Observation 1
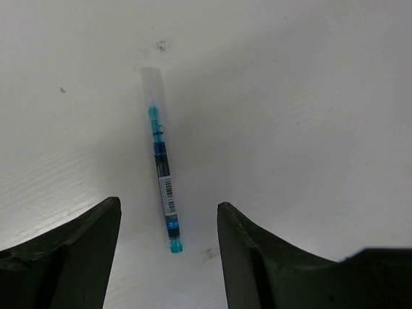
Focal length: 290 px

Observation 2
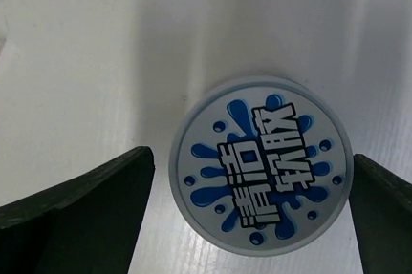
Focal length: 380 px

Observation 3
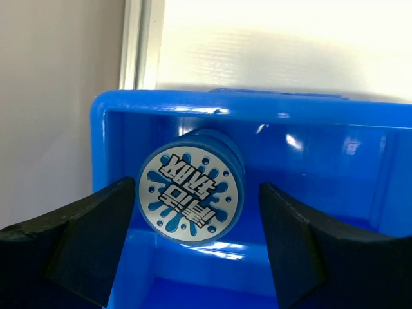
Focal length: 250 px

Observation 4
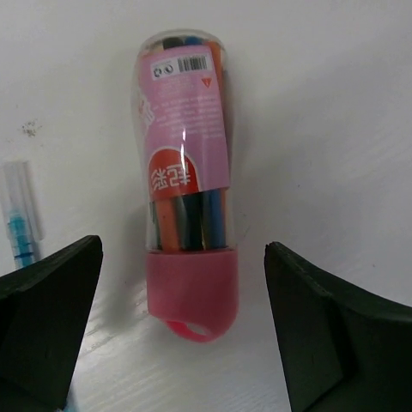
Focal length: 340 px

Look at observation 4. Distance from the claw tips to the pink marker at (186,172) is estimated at 33 millimetres.
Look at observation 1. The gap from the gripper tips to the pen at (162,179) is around 70 millimetres.
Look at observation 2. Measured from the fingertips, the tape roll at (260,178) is 16 millimetres away.
